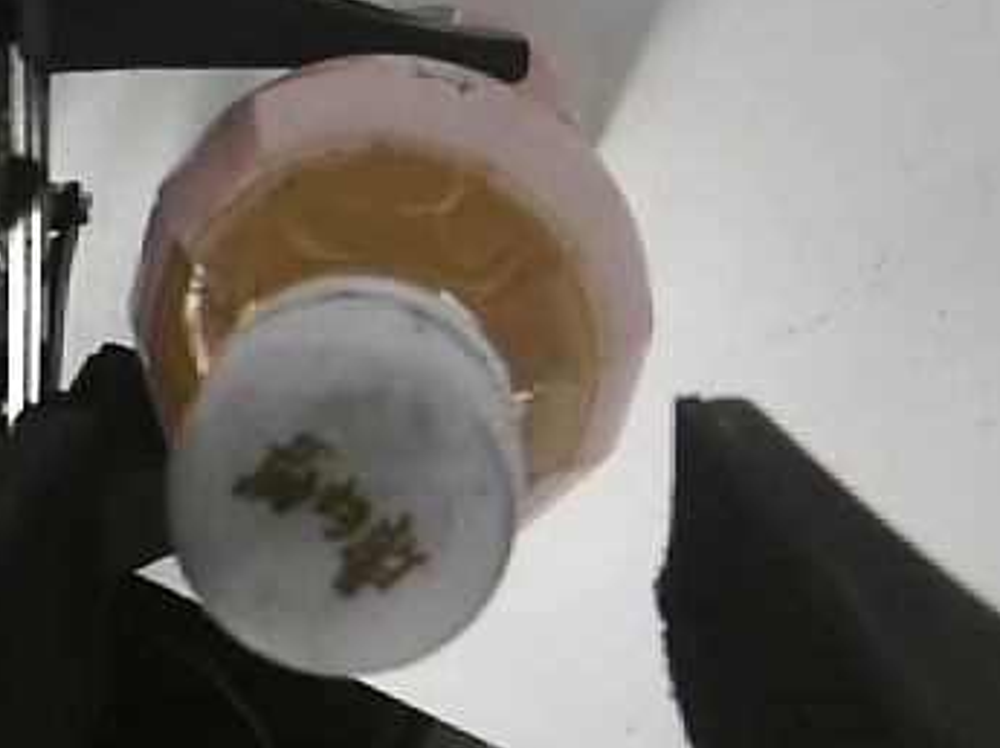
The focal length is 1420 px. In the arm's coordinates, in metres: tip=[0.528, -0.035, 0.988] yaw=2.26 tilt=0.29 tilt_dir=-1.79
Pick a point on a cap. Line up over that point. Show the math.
Cap: at (340, 474)
Going straight down, the gripper lands at: (387, 508)
Error right in the picture: about -0.003 m
Error up in the picture: about 0.006 m
Picture right, in the arm's axes = (cos(yaw), sin(yaw)) = (cos(2.26), sin(2.26)) = (-0.636, 0.772)
Picture up, in the arm's axes = (-sin(yaw), cos(yaw)) = (-0.772, -0.636)
Move = error right * picture right + error up * picture up = -0.003 * (-0.636, 0.772) + 0.006 * (-0.772, -0.636) = (-0.003, -0.006) m
Goal = tip + move = (0.528, -0.035) + (-0.003, -0.006) = (0.525, -0.041) m
Distance to move = sqrt((-0.003)^2 + (-0.006)^2) = 0.007 m
Lined up before moving (within 0.02 m)? 0.007 < 0.02, so yes
